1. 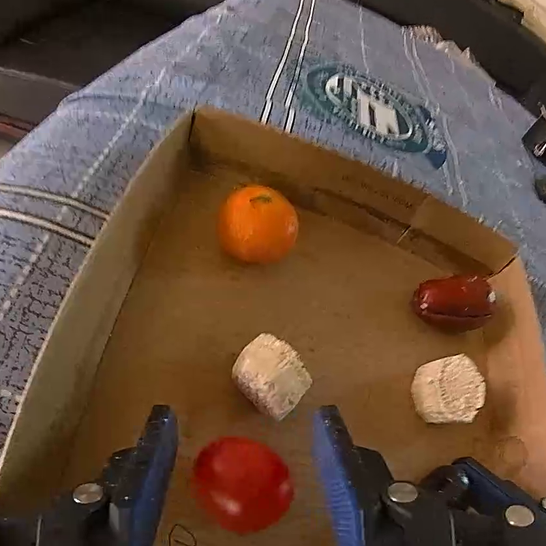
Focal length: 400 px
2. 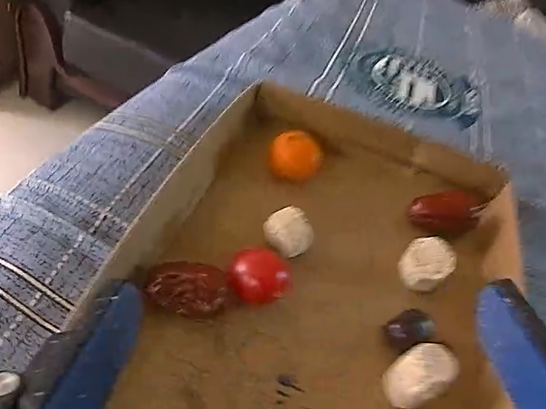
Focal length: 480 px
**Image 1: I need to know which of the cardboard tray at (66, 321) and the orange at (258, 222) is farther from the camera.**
orange

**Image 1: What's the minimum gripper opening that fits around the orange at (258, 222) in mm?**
34

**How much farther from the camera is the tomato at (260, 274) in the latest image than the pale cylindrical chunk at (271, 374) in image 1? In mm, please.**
103

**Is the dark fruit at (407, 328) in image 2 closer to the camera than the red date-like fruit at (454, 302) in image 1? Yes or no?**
No

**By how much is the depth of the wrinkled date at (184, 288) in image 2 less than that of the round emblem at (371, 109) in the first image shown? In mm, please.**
78

